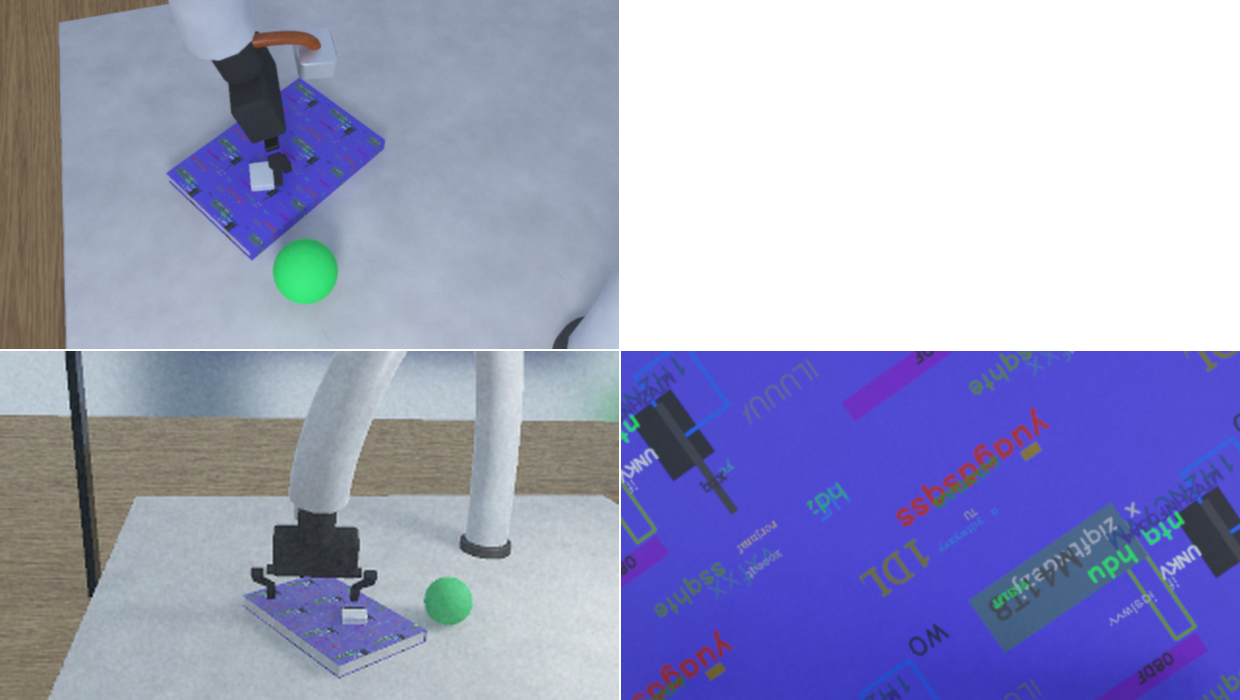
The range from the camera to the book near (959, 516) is 12 cm.
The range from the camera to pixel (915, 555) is 12 cm.
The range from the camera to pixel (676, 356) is 12 cm.
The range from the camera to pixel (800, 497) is 12 cm.
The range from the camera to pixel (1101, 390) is 11 cm.
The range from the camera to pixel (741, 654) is 12 cm.
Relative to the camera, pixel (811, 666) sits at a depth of 12 cm.
